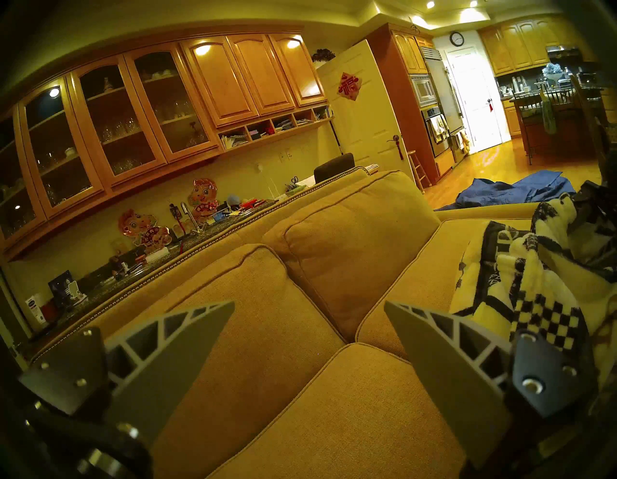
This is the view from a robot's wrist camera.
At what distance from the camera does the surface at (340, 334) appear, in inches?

22.1 in

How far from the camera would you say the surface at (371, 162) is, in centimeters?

278.8 cm

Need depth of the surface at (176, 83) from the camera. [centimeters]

155.5 cm

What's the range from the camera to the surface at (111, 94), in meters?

1.285 m

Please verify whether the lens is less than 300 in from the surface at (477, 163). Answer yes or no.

yes

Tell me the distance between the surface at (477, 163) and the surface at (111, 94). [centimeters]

465.5 cm

